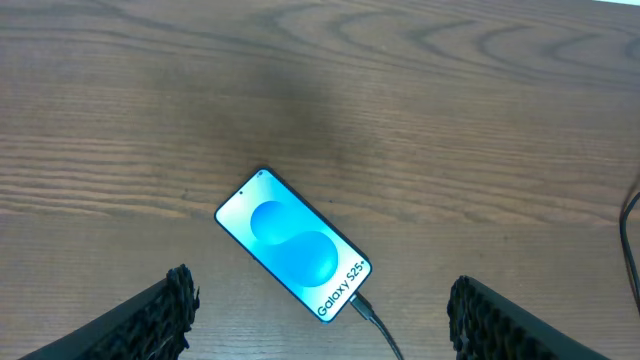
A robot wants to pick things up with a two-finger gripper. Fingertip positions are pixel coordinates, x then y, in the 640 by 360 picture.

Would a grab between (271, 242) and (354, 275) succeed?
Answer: No

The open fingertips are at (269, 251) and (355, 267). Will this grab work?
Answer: No

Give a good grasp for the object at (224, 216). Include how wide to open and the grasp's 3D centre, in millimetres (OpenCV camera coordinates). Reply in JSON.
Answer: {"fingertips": [[276, 287], [326, 213]], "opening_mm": 90, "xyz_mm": [-20, 70, 331]}

